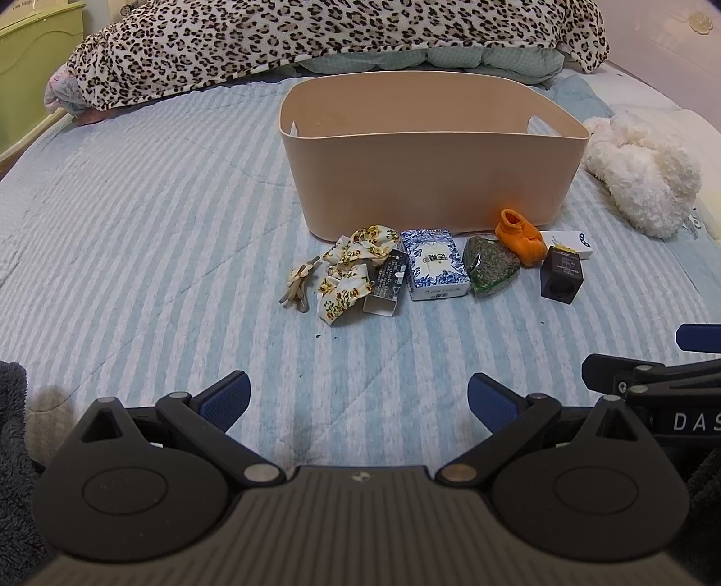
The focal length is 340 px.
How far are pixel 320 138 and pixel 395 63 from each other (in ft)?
1.925

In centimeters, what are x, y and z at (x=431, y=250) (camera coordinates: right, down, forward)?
(5.8, -3.5, 26.9)

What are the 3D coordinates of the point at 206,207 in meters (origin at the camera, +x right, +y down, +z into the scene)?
(-0.173, -0.097, 0.342)

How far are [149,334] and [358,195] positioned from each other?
21.0 centimetres

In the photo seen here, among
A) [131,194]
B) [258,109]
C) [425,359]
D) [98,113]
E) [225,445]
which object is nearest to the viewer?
[225,445]

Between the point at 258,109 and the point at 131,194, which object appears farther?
the point at 258,109

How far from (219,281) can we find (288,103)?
180 millimetres

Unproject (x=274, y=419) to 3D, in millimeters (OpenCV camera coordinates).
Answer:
(-57, 83, 206)

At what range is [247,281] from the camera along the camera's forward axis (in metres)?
0.279

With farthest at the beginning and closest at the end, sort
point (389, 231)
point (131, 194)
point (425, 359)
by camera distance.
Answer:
point (131, 194)
point (389, 231)
point (425, 359)

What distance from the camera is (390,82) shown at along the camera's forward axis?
34.8 centimetres

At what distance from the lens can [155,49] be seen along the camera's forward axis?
0.543 meters

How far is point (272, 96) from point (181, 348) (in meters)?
0.548

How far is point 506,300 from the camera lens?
26.5 centimetres

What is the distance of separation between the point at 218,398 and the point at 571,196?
44.3 cm

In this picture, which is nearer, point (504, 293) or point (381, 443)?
point (381, 443)

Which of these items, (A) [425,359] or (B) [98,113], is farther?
(B) [98,113]

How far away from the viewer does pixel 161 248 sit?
304mm

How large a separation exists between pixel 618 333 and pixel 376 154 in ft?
0.862

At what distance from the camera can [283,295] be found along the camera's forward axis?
0.884 feet

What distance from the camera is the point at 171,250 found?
0.301m

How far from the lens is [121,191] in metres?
0.375

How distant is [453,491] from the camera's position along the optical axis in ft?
0.176
